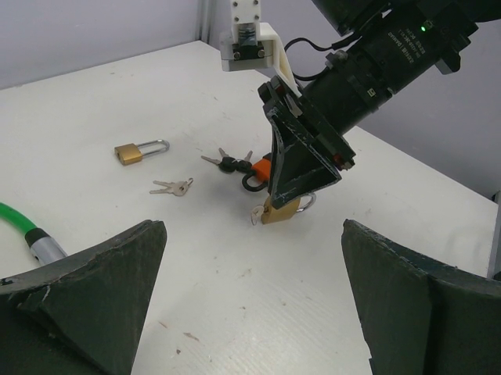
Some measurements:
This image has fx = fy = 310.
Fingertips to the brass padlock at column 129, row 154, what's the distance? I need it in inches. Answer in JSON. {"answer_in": 12.2}
